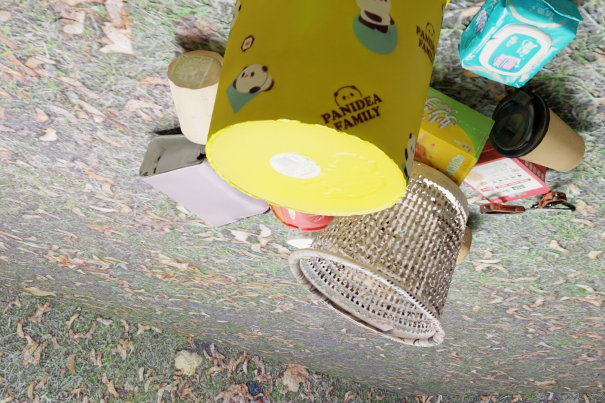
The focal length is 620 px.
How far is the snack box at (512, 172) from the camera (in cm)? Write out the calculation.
Edge pixels: (478, 158), (549, 191)
Actual size across the view ≈ 12.4 cm
Size in the image = √((549 - 478)² + (191 - 158)²) = 78 px
Depth = focal length × actual size / size in the image = 620 × 12.4 / 78 = 98.6 cm
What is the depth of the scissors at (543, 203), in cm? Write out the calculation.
Edge pixels: (479, 210), (574, 205)
Actual size across the view ≈ 16.1 cm
Size in the image = √((574 - 479)² + (210 - 205)²) = 95 px
Depth = focal length × actual size / size in the image = 620 × 16.1 / 95 = 105.1 cm
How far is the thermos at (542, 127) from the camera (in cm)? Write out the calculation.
Edge pixels: (491, 118), (584, 142)
Actual size across the view ≈ 13.0 cm
Size in the image = √((584 - 491)² + (142 - 118)²) = 96 px
Depth = focal length × actual size / size in the image = 620 × 13.0 / 96 = 84.0 cm
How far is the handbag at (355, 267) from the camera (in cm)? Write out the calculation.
Edge pixels: (335, 217), (393, 288)
Actual size across the view ≈ 18.7 cm
Size in the image = √((393 - 335)² + (288 - 217)²) = 92 px
Depth = focal length × actual size / size in the image = 620 × 18.7 / 92 = 126.0 cm
